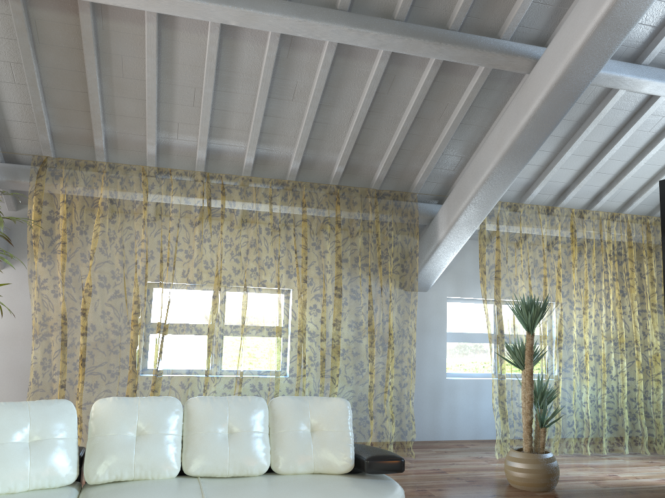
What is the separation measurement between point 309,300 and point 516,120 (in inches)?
278

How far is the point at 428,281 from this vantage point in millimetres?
6378

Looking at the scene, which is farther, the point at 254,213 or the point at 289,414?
the point at 254,213

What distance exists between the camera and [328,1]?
4.04 m

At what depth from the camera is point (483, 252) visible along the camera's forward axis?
53.9 ft

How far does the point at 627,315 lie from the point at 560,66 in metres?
10.3

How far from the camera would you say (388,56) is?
4408 mm

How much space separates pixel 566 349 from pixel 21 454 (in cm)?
1125

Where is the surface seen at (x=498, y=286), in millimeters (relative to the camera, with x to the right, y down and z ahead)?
(4762, 1090, 16527)

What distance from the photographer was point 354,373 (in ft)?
35.6

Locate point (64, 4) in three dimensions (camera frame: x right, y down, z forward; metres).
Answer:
(-1.81, -1.65, 3.89)

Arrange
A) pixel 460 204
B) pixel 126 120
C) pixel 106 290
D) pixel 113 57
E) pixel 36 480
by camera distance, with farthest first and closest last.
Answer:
pixel 106 290, pixel 460 204, pixel 126 120, pixel 113 57, pixel 36 480

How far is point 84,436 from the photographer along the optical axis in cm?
996

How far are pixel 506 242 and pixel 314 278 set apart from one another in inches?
163

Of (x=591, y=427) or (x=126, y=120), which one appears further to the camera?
(x=591, y=427)

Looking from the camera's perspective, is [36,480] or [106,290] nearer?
[36,480]

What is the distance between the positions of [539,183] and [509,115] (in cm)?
154

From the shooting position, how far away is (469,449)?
235 inches

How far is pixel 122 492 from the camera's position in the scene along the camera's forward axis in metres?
2.75

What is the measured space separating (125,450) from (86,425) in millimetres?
8013

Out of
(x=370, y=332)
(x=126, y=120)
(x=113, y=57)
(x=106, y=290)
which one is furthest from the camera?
(x=370, y=332)

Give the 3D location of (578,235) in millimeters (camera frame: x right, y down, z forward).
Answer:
(5313, -301, 12416)

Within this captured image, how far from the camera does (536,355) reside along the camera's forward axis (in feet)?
15.6
